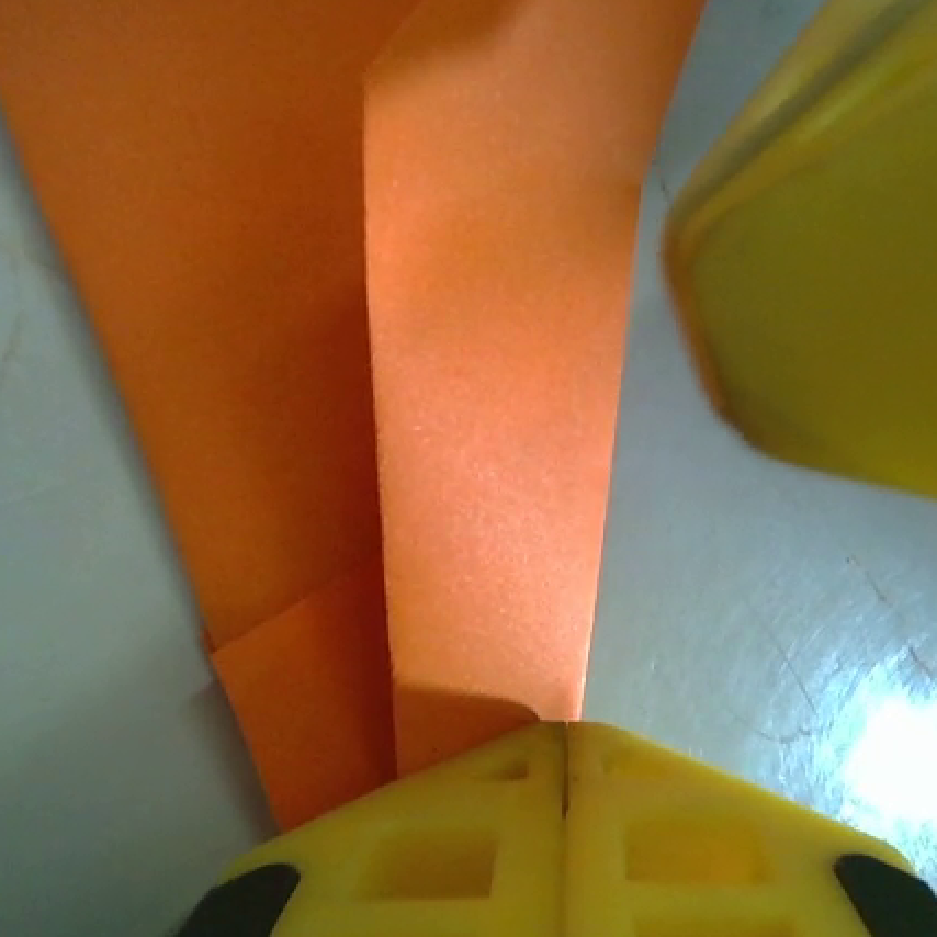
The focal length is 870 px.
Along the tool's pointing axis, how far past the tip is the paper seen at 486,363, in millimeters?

12 mm

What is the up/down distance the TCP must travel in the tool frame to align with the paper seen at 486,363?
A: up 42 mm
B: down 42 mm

A

